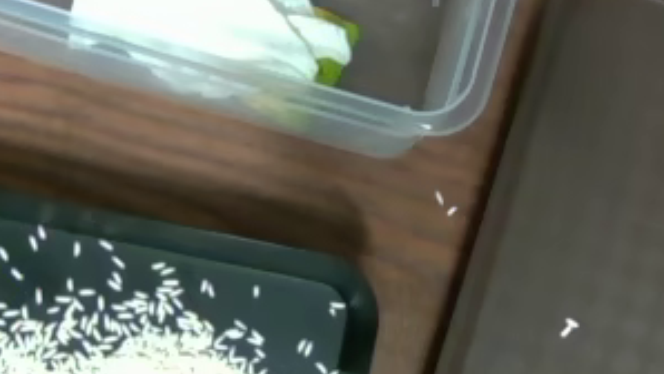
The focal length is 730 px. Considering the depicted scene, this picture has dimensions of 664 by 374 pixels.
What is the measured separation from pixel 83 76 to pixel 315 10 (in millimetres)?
115

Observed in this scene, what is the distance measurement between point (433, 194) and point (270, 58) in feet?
0.33

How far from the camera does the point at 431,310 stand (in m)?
0.34

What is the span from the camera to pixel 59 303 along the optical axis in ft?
1.07

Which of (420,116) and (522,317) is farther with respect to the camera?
(522,317)

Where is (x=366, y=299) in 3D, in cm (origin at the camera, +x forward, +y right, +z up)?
(32.6, 1.6, -5.1)

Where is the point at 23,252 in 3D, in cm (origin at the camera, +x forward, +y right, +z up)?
(32.9, -13.6, -2.9)

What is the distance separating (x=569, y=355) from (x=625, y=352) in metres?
0.03

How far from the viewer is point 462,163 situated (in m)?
0.35

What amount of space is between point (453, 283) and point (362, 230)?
50 mm

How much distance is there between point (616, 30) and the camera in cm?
36.5

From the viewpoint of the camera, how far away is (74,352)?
322mm

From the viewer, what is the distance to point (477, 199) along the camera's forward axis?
0.35 meters

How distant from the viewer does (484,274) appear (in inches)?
13.31

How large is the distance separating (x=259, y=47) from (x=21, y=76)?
120 mm

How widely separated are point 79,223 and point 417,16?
0.616 ft

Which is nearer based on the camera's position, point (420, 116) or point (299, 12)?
point (420, 116)

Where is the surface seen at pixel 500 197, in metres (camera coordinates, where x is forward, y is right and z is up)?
(0.345, 0.081, -0.005)

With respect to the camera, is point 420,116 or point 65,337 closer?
point 420,116

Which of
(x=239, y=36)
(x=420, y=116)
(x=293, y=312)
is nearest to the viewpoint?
(x=420, y=116)

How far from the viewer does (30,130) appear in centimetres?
34.4

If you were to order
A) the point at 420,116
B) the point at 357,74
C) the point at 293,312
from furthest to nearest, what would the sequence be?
the point at 357,74
the point at 293,312
the point at 420,116

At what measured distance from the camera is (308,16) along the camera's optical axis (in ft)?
1.05
